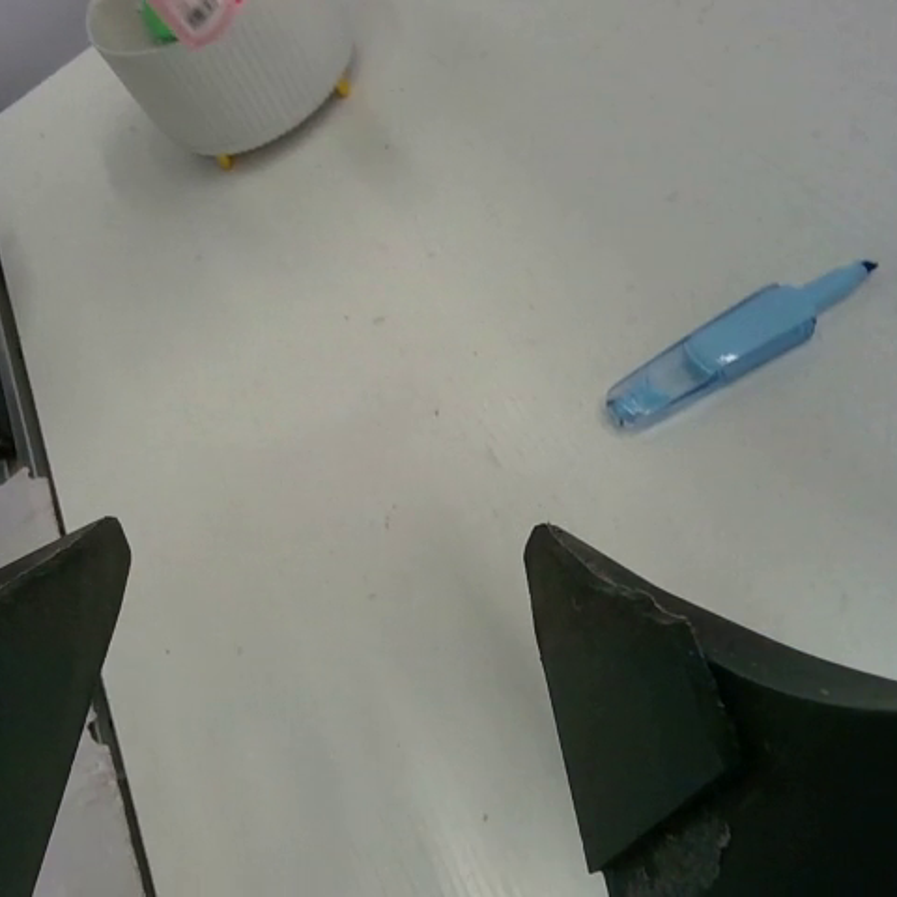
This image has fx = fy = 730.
**Question:** The distance from the gripper fingertips to the pink highlighter near (195, 32) is what (centimetres)? Round it.
**Answer:** 35 cm

**Question:** How far is the blue pen near (772, 322) from the end of the gripper fingers (centimetres)? Round it.
**Answer:** 23 cm

